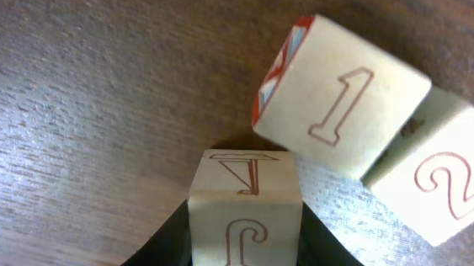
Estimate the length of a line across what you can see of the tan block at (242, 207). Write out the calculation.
Actual size ~ 3.0 cm
Endpoints: (189, 207), (301, 207)
Apparent size = 301 - 189 = 112 px
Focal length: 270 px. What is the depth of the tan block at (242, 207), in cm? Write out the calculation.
Distance from the camera = focal length * actual size / apparent size = 270 * 3.0 / 112 = 7.2 cm
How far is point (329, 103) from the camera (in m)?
0.062
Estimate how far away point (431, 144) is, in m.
0.063
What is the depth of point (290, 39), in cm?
7.7
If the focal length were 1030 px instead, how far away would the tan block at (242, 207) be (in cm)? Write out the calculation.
Distance from the camera = focal length * actual size / apparent size = 1030 * 3.0 / 112 = 27.6 cm
